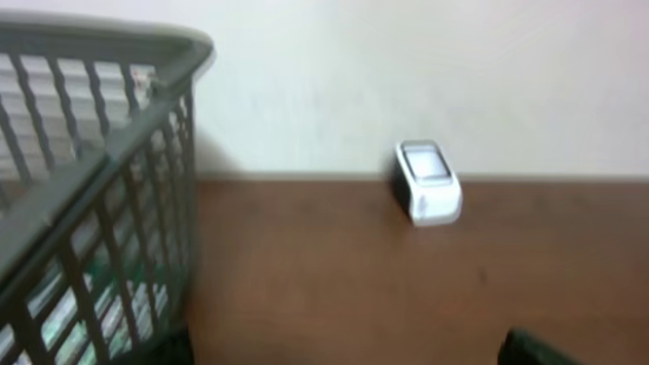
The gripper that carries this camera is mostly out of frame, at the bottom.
Q: Along the approach vector, what's the offset from the TCP to the basket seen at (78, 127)?
(a) 34.0 cm
(b) 53.3 cm
(c) 83.5 cm
(d) 131.0 cm
A: (a)
Q: gripper has to go right for the basket?
(a) Yes
(b) No
A: (b)
